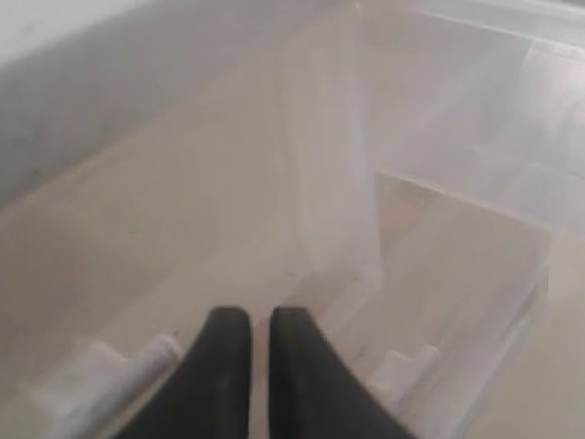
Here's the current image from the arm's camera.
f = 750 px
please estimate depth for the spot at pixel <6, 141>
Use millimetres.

85 mm

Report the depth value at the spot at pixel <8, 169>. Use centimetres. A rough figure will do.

9 cm

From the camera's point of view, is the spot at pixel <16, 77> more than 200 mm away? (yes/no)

no

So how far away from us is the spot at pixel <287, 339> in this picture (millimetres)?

100 mm

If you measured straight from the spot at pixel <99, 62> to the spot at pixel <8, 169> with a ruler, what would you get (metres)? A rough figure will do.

0.02 m

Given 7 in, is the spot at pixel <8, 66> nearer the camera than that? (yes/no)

yes

